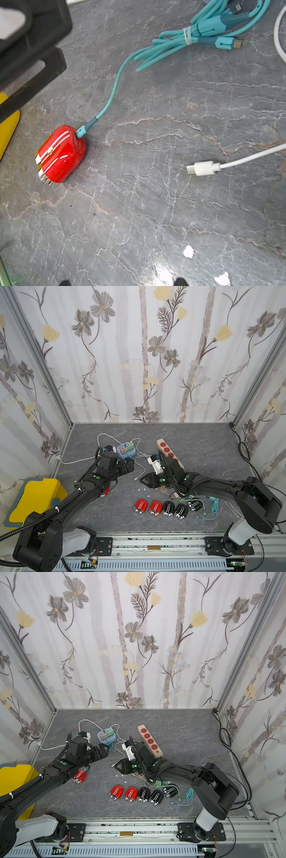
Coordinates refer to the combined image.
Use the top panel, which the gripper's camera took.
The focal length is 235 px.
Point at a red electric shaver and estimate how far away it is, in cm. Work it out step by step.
Location: (61, 154)
Opposite edges: (40, 178), (77, 135)
Apparent size = √((77 − 40)² + (178 − 135)²) = 57 px
Actual size ≈ 6.9 cm
Depth = focal length × actual size / apparent size = 235 × 6.9 / 57 = 28.4 cm
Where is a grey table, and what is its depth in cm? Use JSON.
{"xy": [249, 212], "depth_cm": 16.5}
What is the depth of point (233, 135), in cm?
18.4
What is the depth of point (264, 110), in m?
0.174
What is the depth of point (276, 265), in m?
0.149
